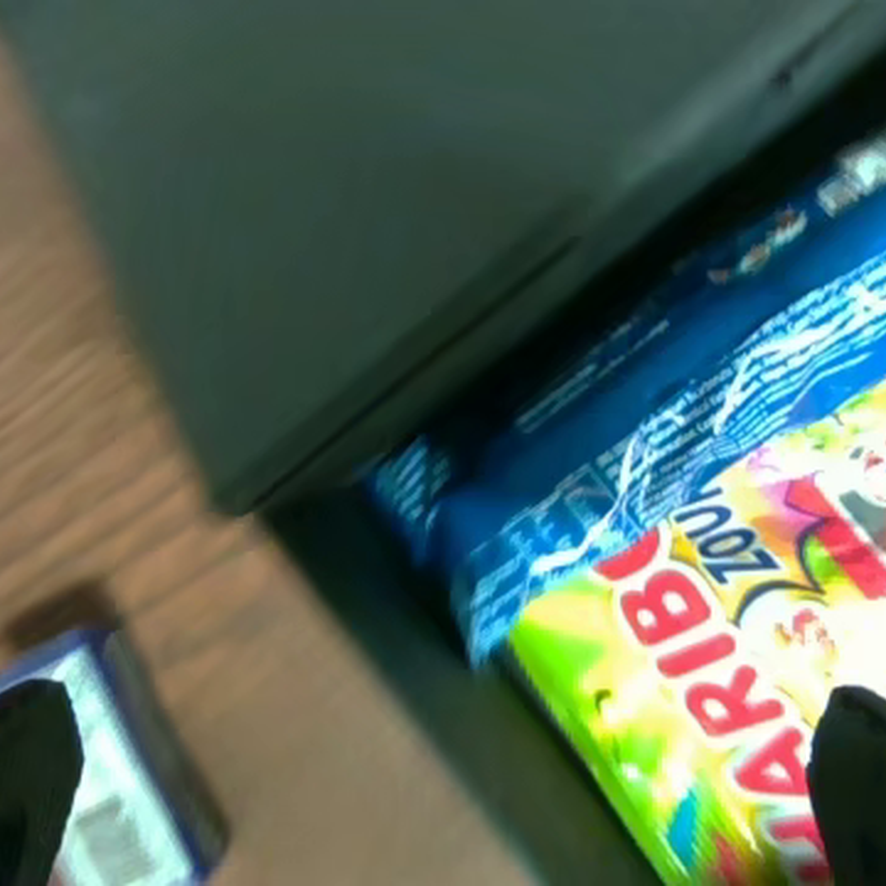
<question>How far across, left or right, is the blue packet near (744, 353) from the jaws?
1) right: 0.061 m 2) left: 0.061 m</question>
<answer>1</answer>
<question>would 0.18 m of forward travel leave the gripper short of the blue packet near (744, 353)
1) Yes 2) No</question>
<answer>2</answer>
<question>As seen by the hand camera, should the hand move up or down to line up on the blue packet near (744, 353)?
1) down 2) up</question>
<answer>2</answer>
